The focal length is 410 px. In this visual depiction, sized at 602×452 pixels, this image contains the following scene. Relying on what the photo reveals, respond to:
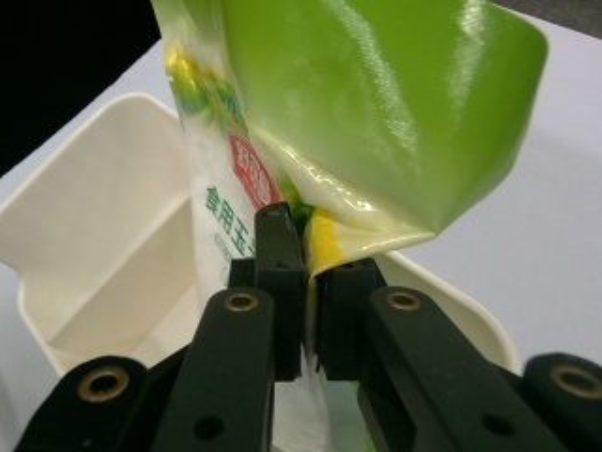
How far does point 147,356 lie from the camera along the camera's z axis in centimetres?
25.1

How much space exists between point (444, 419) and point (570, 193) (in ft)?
0.78

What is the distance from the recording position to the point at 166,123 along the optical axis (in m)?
0.23

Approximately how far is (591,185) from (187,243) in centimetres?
23.2

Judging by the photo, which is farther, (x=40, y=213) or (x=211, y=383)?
(x=40, y=213)

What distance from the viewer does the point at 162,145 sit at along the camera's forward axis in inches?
9.75

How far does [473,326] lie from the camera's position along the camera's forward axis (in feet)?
0.46

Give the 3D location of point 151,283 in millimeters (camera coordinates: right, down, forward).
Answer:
(-87, 33, 233)

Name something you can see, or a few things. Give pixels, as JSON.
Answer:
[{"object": "pouch", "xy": [365, 123]}]

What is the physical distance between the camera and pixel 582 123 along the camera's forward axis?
0.842 ft

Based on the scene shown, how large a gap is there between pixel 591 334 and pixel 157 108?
0.25 meters

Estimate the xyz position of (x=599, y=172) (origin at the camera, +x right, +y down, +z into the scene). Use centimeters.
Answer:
(16.8, -3.0, 24.1)

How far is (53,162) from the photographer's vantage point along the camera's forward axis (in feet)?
0.71

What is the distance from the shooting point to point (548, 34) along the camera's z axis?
0.29 meters

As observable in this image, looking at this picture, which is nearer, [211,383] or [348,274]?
[211,383]

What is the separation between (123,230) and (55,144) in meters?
0.17

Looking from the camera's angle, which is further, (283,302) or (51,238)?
(51,238)

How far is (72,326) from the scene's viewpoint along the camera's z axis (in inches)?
8.12
